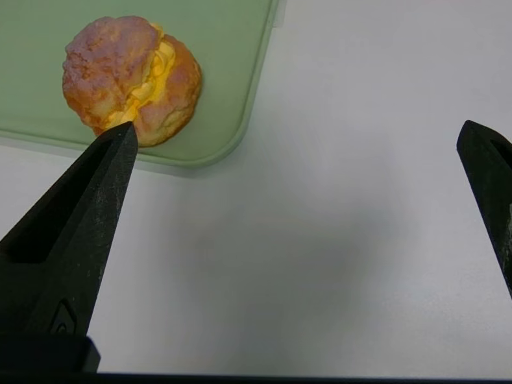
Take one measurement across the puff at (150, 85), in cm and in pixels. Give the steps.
Actual size: about 7.5 cm
Endpoints: (64, 61), (198, 98)
Apparent size = sqrt((198 - 64)^2 + (98 - 61)^2) = 139 px
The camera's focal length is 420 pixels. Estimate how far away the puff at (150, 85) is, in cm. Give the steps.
Distance = focal length * actual size / apparent size = 420 * 7.5 / 139 = 22.7 cm
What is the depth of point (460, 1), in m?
0.265
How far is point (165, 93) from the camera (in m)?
0.233
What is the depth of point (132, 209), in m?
0.252
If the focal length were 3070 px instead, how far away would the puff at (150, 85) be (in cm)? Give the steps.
Distance = focal length * actual size / apparent size = 3070 * 7.5 / 139 = 165.6 cm
